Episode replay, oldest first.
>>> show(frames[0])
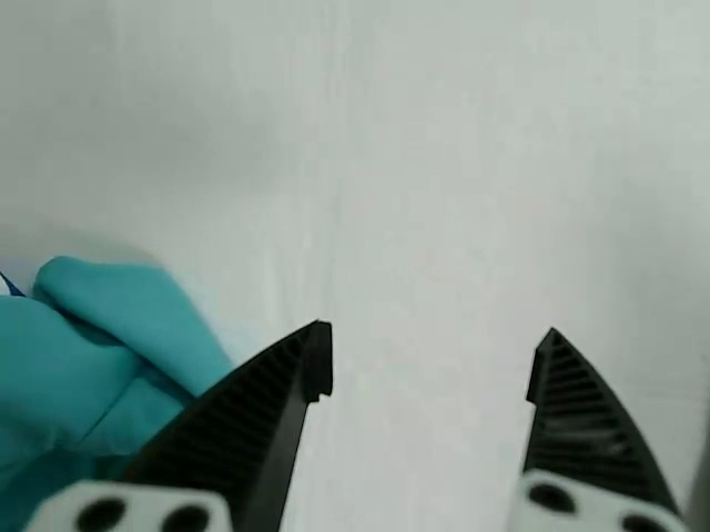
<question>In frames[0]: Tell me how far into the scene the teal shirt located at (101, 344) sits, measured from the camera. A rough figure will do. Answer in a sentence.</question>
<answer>The depth is 8 inches.</answer>
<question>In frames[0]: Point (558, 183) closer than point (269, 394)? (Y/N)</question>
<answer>N</answer>
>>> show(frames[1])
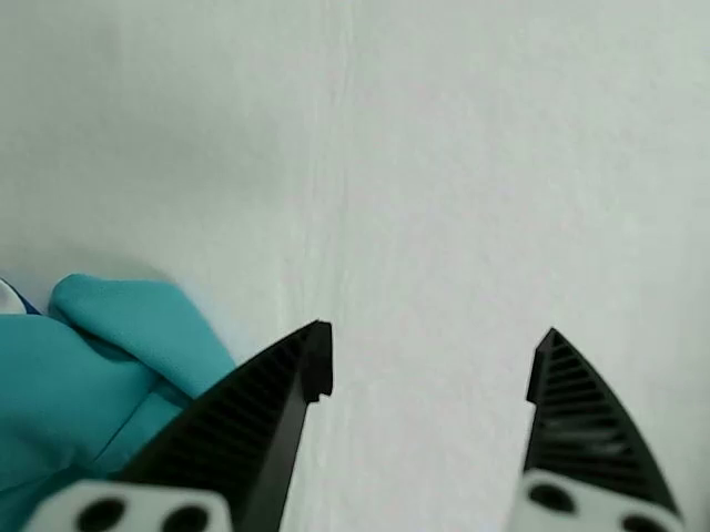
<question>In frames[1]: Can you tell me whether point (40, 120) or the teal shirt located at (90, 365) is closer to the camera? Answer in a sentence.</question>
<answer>The nearer one is the teal shirt located at (90, 365).</answer>
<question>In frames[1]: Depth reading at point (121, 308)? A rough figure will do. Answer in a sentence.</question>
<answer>It's about 8 inches away.</answer>
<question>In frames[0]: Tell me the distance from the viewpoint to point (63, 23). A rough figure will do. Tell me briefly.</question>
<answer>Around 9 inches.</answer>
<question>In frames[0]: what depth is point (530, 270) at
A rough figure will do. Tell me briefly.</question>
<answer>Approximately 9 inches.</answer>
